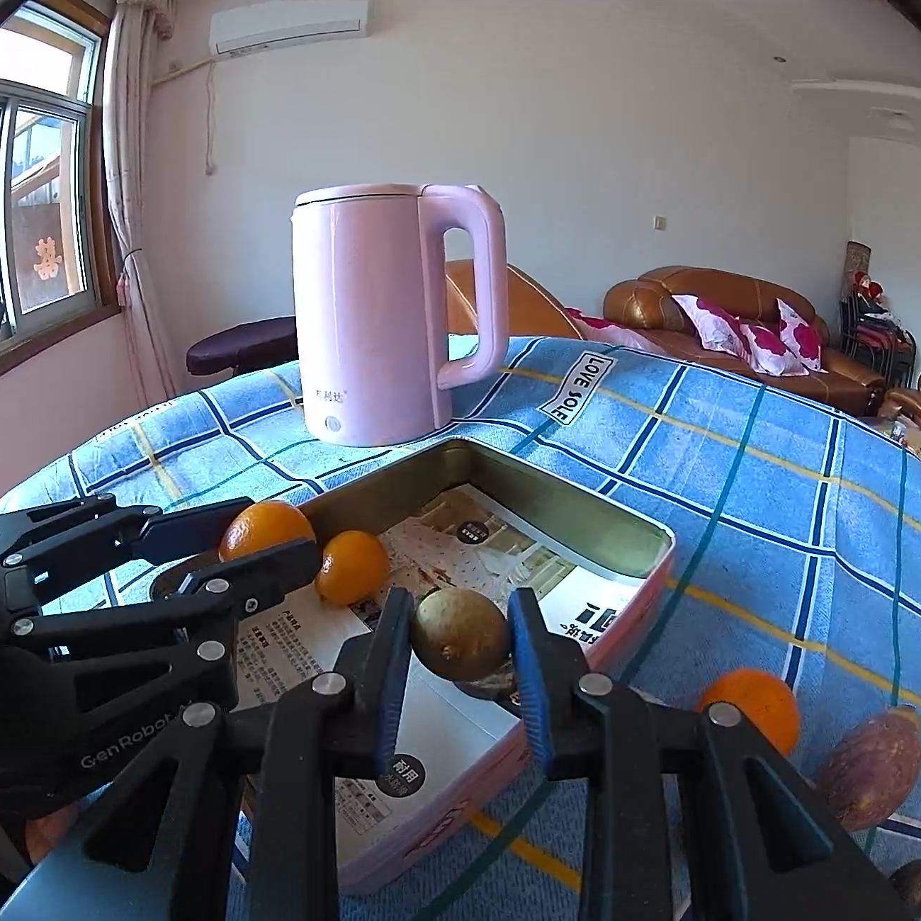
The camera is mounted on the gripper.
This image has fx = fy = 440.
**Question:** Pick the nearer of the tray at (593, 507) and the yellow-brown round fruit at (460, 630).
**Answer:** the yellow-brown round fruit

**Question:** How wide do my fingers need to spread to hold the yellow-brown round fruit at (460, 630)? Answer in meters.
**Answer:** 0.025 meters

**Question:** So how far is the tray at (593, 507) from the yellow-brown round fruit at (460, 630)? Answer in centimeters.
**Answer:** 13.4 centimeters

